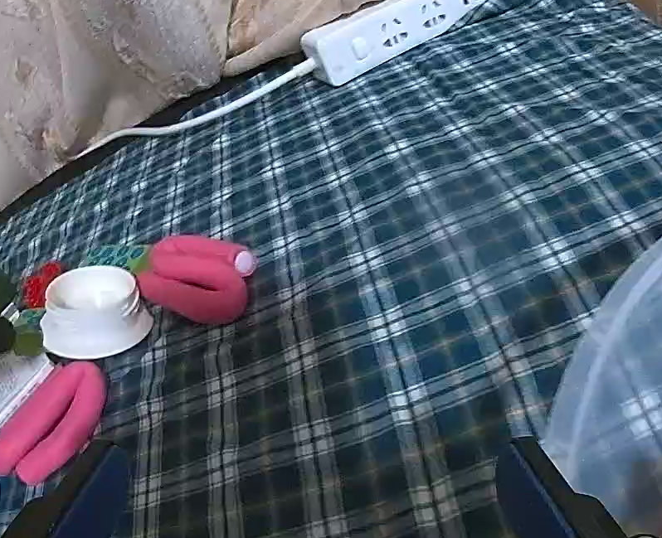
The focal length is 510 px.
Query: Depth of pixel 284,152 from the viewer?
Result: 336 mm
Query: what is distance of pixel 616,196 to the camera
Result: 204 mm
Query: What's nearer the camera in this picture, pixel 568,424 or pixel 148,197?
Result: pixel 568,424
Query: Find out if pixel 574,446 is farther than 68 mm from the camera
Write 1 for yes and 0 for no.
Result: 1
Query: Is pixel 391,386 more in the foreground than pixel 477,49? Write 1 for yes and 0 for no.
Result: 1
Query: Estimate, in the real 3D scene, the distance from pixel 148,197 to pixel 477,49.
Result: 268 mm
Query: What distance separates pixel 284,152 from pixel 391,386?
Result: 202 mm
